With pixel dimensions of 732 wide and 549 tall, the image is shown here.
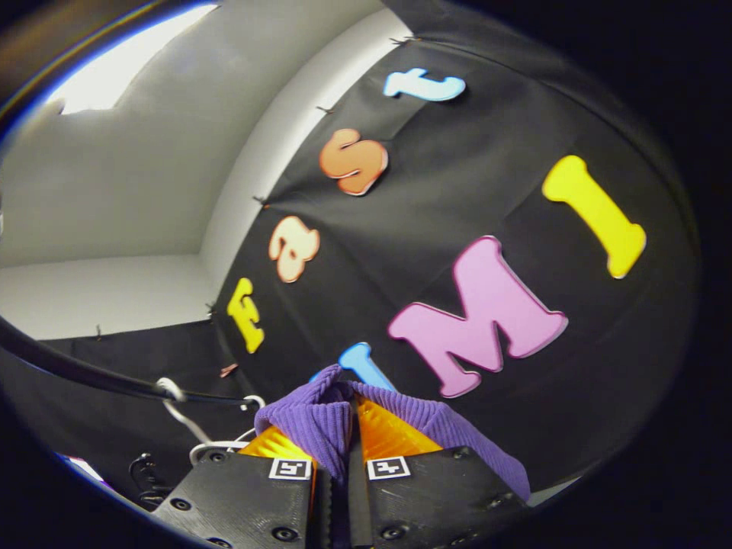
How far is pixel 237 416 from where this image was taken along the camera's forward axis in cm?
81.0

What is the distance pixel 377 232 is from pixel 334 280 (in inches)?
8.02

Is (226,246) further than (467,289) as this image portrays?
Yes

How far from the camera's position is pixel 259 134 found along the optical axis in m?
1.489

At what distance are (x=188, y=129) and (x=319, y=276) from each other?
1.718 m

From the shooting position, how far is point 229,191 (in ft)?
5.618

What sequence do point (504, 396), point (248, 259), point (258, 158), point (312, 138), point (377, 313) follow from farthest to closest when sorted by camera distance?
point (258, 158)
point (248, 259)
point (312, 138)
point (377, 313)
point (504, 396)

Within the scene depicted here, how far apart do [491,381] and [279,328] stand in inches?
28.34

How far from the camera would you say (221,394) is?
0.863 m

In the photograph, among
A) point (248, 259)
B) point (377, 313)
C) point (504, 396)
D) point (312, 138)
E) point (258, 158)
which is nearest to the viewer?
point (504, 396)

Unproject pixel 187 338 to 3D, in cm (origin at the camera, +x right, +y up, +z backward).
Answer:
(-93.9, -38.7, -100.1)

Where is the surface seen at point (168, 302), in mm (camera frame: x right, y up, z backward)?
(-1579, -249, -1479)

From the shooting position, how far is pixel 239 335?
985 millimetres

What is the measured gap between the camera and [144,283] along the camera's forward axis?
4.686ft

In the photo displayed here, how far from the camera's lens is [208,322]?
1135 millimetres

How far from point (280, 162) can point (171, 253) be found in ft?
5.216

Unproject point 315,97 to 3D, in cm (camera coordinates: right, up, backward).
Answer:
(-28.0, 133.5, -118.1)

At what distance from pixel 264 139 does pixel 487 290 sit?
186.2 centimetres

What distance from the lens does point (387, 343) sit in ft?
1.961

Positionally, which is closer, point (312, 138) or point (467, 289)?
point (467, 289)

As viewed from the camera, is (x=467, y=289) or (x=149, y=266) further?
(x=149, y=266)

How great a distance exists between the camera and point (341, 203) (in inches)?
27.30

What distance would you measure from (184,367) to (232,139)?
1.904m
